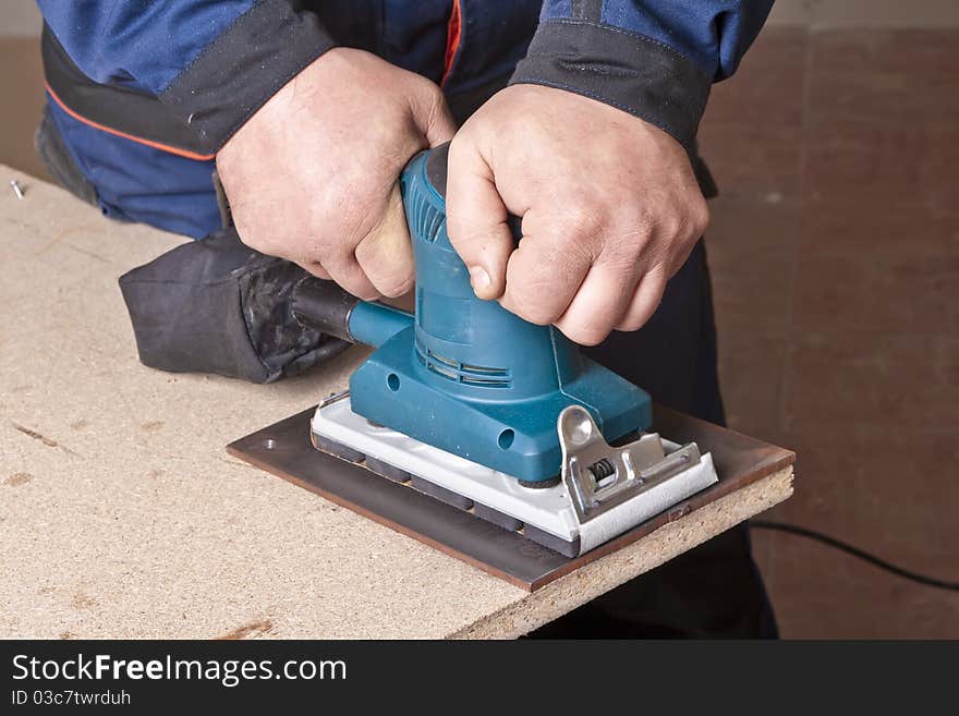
depth of the dark work trousers located at (674, 384) relative to point (152, 317), how much more
0.195 m
0.7 m: is the black dust bag located at (222, 313) farther than that from the camera? Return a boolean.
True
The white sander base plate located at (507, 487) is how far from the camera?
0.759 m
Where along the depth axis is point (263, 29), counting from the camera?
0.811 m
